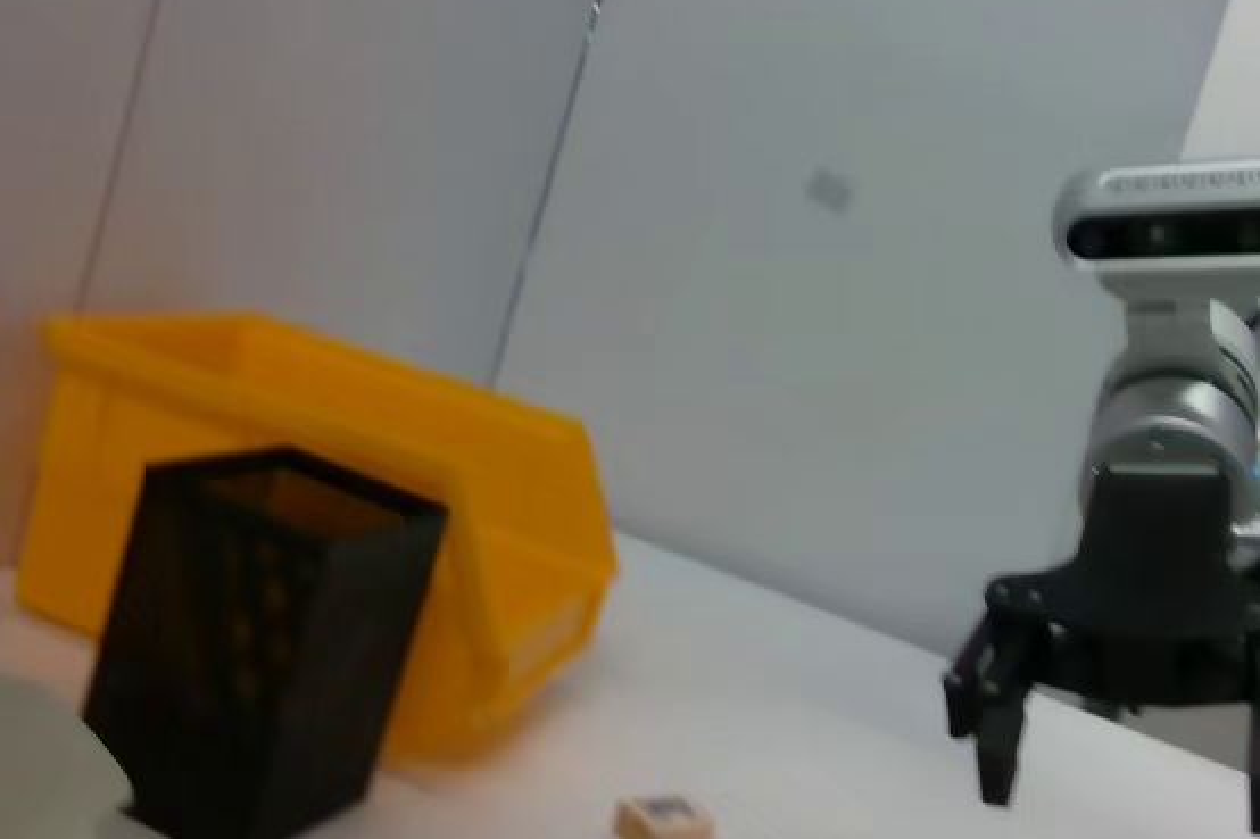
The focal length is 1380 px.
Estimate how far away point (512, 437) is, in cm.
66.2
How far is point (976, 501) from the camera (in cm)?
92.7
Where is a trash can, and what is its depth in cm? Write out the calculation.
Position in the image: (344, 480)
Edge pixels: (110, 613), (396, 687)
Size in the image = sqrt((396 - 110)**2 + (687 - 613)**2) = 295 px
Real size ~ 9.9 cm
Depth = focal length * real size / size in the image = 1380 * 9.9 / 295 = 46.3 cm
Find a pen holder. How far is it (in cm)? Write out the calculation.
Position in the image: (262, 674)
Edge pixels: (110, 613), (396, 688)
Size in the image = sqrt((396 - 110)**2 + (688 - 613)**2) = 296 px
Real size ~ 9.9 cm
Depth = focal length * real size / size in the image = 1380 * 9.9 / 296 = 46.2 cm
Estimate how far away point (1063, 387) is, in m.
0.914
